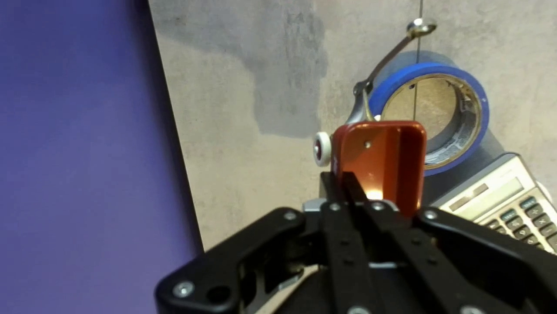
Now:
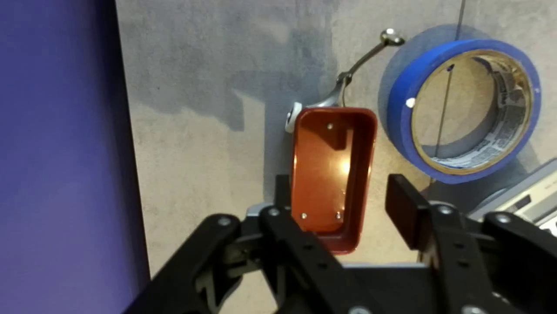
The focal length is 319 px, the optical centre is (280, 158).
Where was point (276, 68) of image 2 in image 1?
[276, 98]
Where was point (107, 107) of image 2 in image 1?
[164, 135]
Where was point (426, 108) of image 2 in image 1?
[399, 117]
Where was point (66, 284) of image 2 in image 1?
[149, 256]
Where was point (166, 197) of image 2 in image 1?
[208, 194]
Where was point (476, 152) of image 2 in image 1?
[444, 149]
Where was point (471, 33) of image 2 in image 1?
[429, 56]
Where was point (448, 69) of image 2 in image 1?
[410, 87]
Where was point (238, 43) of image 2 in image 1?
[247, 83]
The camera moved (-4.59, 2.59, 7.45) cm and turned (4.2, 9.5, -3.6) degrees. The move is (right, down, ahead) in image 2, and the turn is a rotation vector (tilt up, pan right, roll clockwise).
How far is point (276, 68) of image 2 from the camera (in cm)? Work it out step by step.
Match in image 1: (276, 98)
Lens distortion: small
Without the rotation = (276, 98) rotated by (-4.2, -9.5, 3.6) degrees = (226, 119)
Parallax in y = 119 - 68 = 51 px
Pixels from centre = 119 - 158 = -39 px
Depth = (focal length · move down - pixels from centre · move ahead) / parallax = (319 · 2.59 - (-39) · 7.45) / 51 = (826.21 - (-290.55)) / 51 = 1116.76 / 51 = 21.9 cm
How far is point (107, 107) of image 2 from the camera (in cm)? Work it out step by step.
Match in image 1: (164, 135)
Lens distortion: small
Without the rotation = (164, 135) rotated by (-4.2, -9.5, 3.6) degrees = (101, 148)
Parallax in y = 148 - 107 = 41 px
Pixels from centre = 148 - 158 = -10 px
Depth = (focal length · move down - pixels from centre · move ahead) / parallax = (319 · 2.59 - (-10) · 7.45) / 41 = (826.21 - (-74.5)) / 41 = 900.71 / 41 = 22.0 cm
